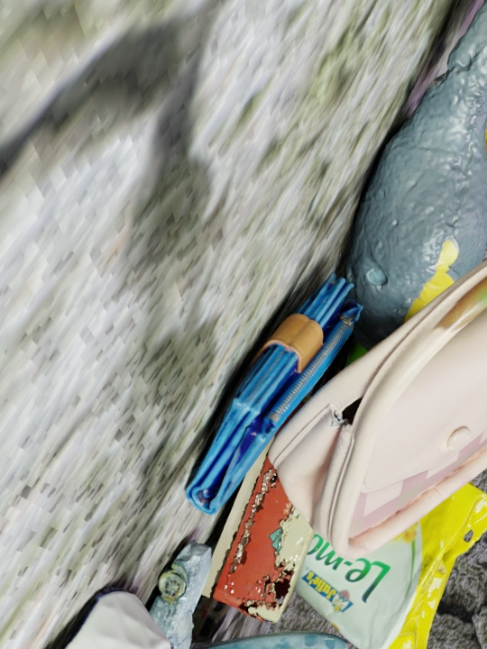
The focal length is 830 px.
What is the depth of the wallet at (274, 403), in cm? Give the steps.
Opposite edges: (352, 282), (187, 500)
Physical size ≈ 16.3 cm
Size in the image = √((352 - 187)² + (500 - 282)²) = 273 px
Distance = focal length × physical size / size in the image = 830 × 16.3 / 273 = 49.6 cm
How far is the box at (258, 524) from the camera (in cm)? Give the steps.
Opposite edges: (266, 447), (206, 596)
Physical size ≈ 12.8 cm
Size in the image = √((266 - 206)² + (596 - 447)²) = 161 px
Distance = focal length × physical size / size in the image = 830 × 12.8 / 161 = 66.0 cm
